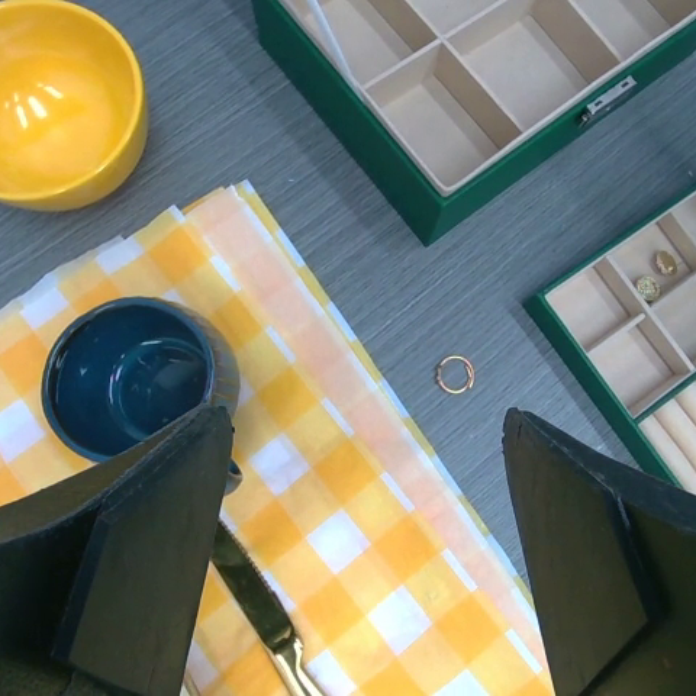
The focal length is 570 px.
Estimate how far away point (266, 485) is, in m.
0.31
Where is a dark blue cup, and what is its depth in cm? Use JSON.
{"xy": [132, 377], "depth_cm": 31.1}
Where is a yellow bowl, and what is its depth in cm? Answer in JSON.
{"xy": [31, 99], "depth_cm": 31.5}
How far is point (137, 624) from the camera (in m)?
0.09
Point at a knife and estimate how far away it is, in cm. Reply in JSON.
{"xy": [254, 611], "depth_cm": 29.4}
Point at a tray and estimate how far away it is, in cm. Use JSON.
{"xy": [547, 308], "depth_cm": 31.5}
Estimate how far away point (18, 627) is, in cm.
6.1
